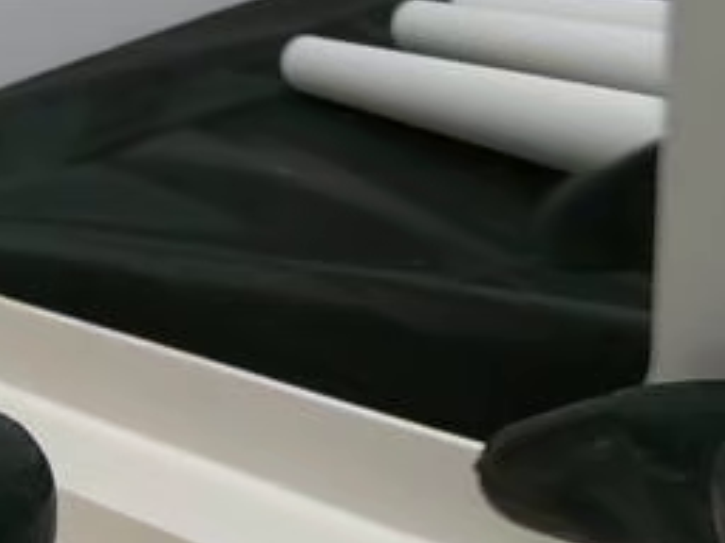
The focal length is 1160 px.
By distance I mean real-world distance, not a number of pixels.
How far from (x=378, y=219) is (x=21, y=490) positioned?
0.34m

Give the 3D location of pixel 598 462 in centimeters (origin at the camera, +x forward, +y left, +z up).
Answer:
(14.9, -3.1, -2.5)

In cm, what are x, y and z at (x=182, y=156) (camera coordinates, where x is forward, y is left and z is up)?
(50.6, 7.9, 4.9)

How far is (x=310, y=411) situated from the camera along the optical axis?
0.802 ft

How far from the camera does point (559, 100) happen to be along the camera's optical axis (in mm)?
407

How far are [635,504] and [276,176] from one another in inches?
13.41

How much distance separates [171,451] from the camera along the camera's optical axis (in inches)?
10.74

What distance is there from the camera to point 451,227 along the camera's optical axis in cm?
40.0

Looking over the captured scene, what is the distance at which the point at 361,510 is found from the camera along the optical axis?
23.9 cm

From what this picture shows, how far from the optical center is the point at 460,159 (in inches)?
17.22

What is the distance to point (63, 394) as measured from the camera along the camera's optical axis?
29.5 centimetres

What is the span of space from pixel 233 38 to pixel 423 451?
0.42 m

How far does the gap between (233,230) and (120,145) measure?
113 millimetres

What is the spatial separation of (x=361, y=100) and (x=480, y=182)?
8.9cm

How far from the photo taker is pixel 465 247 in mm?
386

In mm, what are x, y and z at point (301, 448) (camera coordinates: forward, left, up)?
(247, 13, -39)

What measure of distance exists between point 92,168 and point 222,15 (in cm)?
18.1

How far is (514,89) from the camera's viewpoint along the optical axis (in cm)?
42.0
